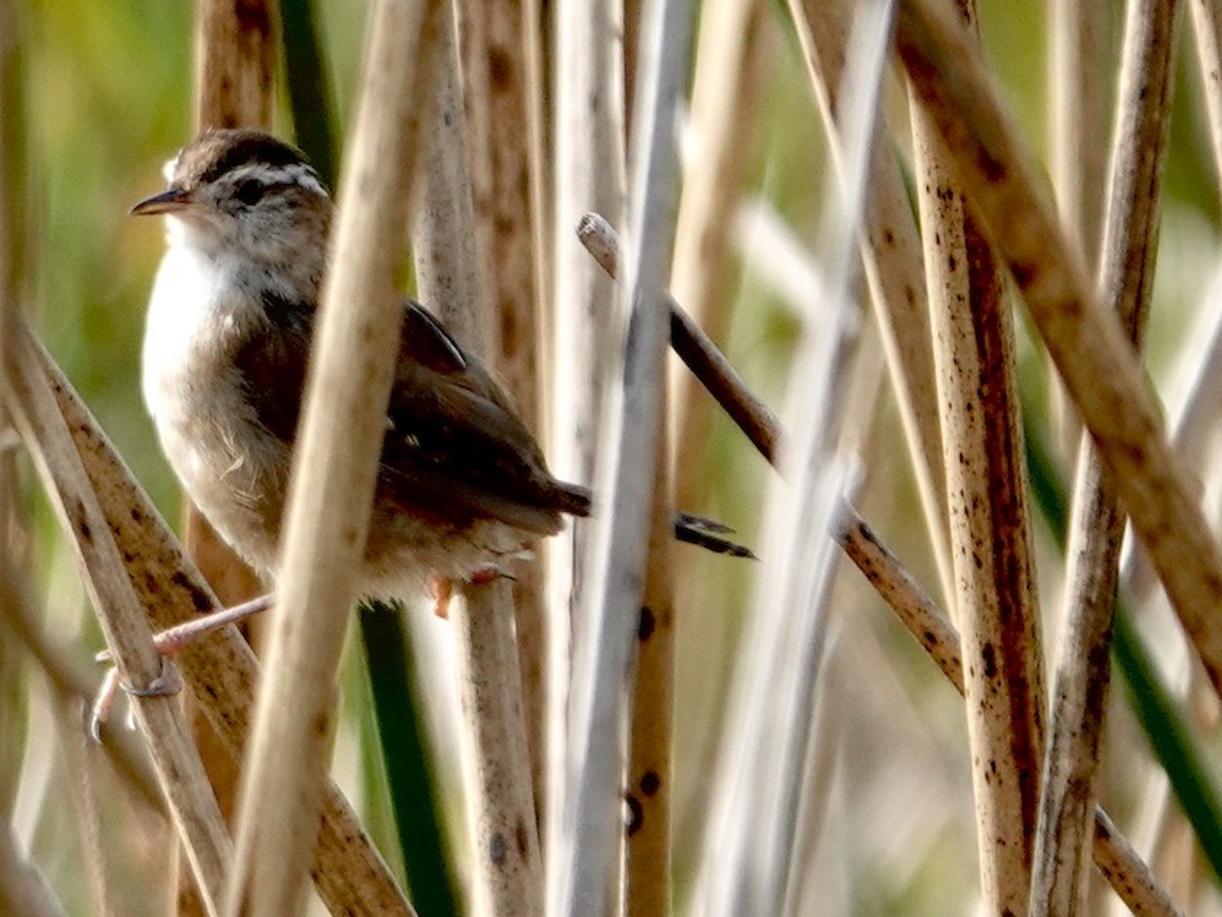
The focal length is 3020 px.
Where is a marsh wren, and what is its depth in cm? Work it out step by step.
Location: (259, 384)
Edge pixels: (145, 200), (495, 567)
Span in pixels = sqrt((495 - 145)^2 + (567 - 200)^2) = 507 px
Physical span: about 7.2 cm
Depth = focal length * physical span / span in pixels = 3020 * 7.2 / 507 = 42.9 cm
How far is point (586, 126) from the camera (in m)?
0.322
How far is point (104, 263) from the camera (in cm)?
50.9
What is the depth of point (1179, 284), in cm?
52.6
